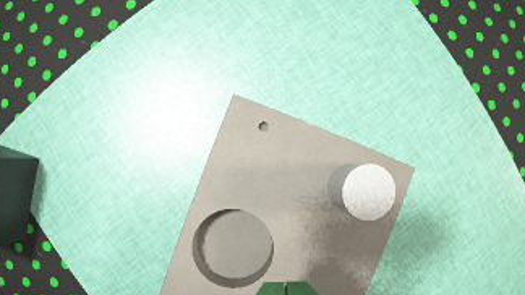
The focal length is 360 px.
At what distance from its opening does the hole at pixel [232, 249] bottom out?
2 centimetres
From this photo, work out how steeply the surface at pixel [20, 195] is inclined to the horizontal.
90°
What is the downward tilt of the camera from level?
87°
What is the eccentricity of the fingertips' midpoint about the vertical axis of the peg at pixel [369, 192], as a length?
6 centimetres
